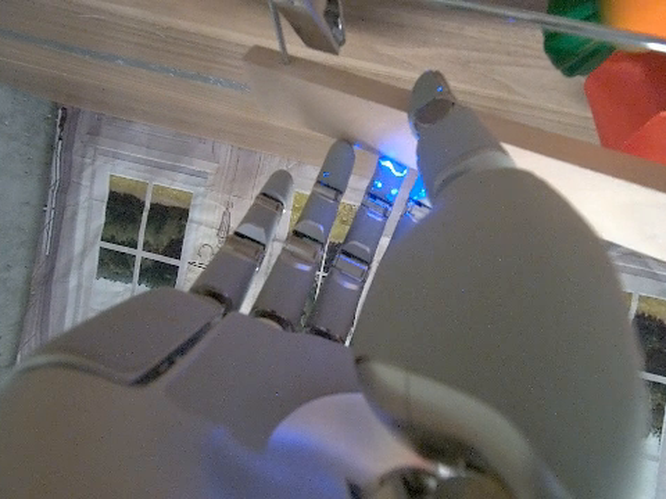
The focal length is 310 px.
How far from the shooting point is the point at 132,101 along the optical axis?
0.471m

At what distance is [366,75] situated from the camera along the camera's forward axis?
0.751ft

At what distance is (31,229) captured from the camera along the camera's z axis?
2.198 feet

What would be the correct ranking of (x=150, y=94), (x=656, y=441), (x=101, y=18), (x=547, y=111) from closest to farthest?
(x=547, y=111) → (x=101, y=18) → (x=150, y=94) → (x=656, y=441)

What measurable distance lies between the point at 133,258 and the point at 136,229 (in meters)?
0.052

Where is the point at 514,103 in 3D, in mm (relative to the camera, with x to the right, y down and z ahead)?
(127, -94, 211)

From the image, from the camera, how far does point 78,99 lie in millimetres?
542

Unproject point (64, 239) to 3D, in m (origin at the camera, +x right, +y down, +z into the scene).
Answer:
(-0.517, -0.017, 0.631)

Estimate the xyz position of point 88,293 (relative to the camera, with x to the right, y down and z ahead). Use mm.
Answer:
(-476, 80, 631)

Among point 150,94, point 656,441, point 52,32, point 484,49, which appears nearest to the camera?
point 484,49

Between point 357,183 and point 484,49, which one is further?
point 357,183

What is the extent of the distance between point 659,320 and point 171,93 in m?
0.815

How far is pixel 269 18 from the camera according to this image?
0.654 ft

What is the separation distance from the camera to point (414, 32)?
175mm

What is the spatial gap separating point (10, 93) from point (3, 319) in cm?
40.1

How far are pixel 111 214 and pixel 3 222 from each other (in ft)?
0.652

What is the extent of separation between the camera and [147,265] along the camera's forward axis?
0.612 metres

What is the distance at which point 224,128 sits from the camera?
474 millimetres

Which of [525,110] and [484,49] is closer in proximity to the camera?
[484,49]

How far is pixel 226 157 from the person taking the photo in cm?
58.9

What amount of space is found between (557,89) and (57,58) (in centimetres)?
50.0

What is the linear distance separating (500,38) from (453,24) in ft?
0.085
